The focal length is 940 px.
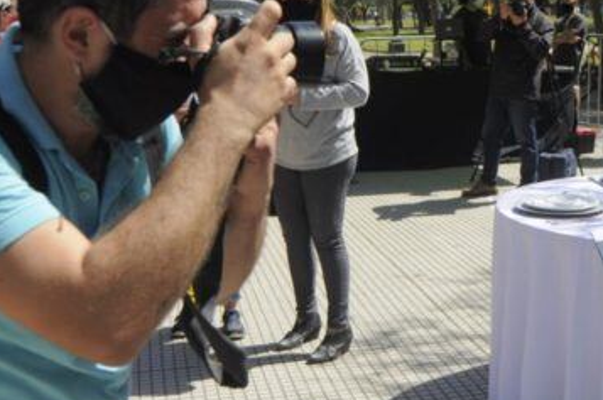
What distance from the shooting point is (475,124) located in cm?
1109

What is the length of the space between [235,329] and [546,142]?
4467 mm

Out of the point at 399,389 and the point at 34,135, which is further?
the point at 399,389

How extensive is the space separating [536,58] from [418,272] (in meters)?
2.78

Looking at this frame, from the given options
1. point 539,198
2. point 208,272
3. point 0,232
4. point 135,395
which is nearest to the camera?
point 0,232

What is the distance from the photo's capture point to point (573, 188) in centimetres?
440

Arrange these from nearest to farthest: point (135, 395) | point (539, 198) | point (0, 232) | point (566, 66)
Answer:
point (0, 232)
point (539, 198)
point (135, 395)
point (566, 66)

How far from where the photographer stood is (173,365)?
5319mm

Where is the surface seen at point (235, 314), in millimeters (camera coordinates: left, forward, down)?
(371, 5543, 657)

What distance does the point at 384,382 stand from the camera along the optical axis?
490cm

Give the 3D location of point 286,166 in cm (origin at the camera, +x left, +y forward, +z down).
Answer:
(8, 506, -18)

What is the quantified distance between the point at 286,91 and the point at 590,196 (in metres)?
3.06

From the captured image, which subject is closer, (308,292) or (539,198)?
(539,198)

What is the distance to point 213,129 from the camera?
1267 millimetres

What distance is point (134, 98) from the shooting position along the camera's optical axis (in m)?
1.34

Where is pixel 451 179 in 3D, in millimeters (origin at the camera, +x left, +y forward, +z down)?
(-1670, 10376, -224)

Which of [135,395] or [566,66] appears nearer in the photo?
[135,395]

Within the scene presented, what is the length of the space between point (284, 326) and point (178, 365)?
809 millimetres

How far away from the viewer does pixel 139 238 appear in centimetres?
121

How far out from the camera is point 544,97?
894 centimetres

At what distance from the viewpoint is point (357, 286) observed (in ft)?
21.8

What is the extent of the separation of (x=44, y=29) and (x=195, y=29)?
0.67 feet

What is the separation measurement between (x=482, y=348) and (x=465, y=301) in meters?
0.88
